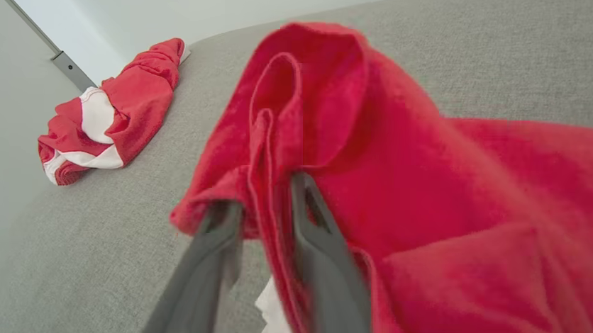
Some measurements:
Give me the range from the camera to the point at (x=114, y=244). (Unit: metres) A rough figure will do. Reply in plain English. 0.25 m, roughly.
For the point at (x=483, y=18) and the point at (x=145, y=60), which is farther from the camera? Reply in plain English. The point at (x=145, y=60), it's more distant.
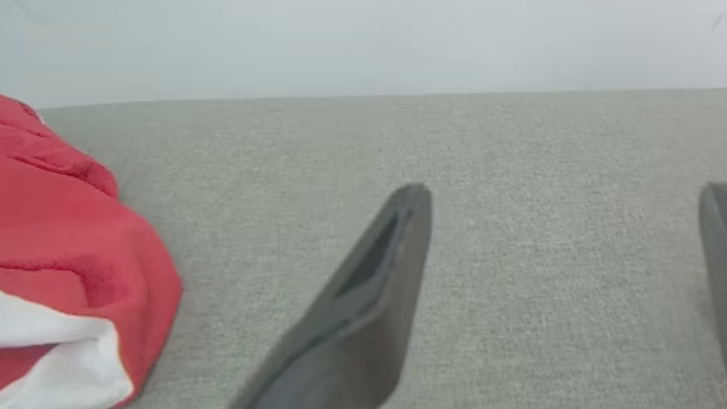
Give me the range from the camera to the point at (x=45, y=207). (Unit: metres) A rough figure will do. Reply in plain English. 0.32 m, roughly.
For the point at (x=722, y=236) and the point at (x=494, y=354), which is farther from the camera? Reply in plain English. The point at (x=494, y=354), it's more distant.
